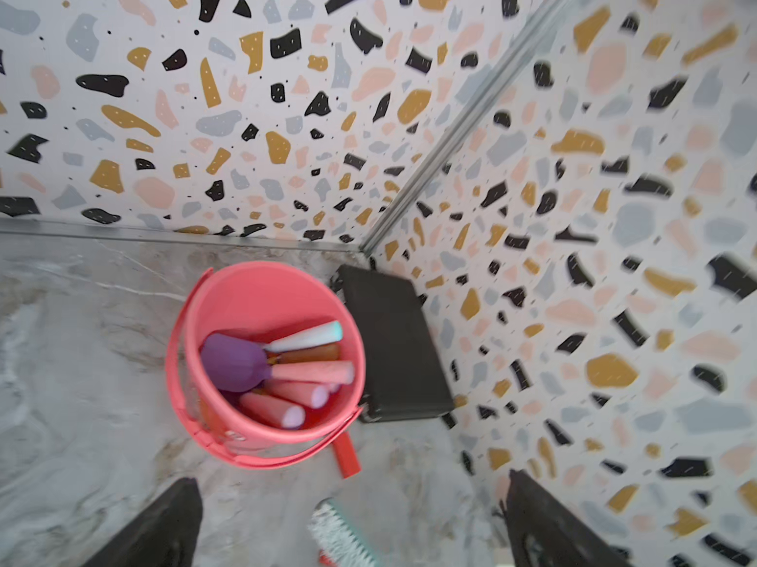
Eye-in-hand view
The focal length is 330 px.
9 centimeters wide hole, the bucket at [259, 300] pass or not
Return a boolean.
false

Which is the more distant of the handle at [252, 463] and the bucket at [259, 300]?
the bucket

